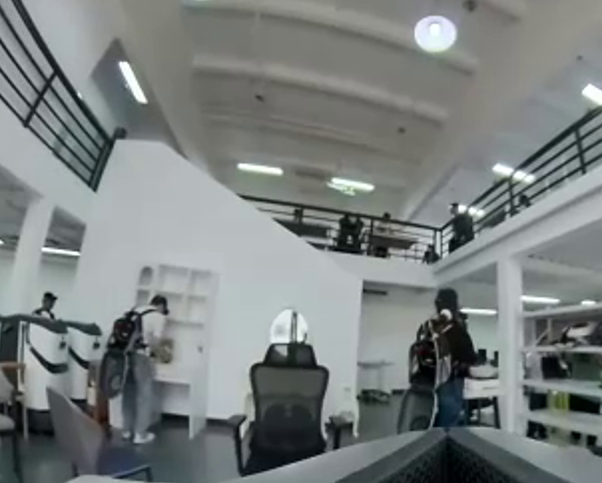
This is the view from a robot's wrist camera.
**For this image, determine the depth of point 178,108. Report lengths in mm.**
6642 millimeters

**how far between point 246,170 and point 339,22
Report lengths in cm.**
521.4 centimeters

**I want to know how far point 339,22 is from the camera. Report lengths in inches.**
193.4 inches

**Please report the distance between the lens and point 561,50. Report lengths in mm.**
2878 millimeters

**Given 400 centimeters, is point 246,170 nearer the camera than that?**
no

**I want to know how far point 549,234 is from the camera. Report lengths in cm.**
256.0 centimeters

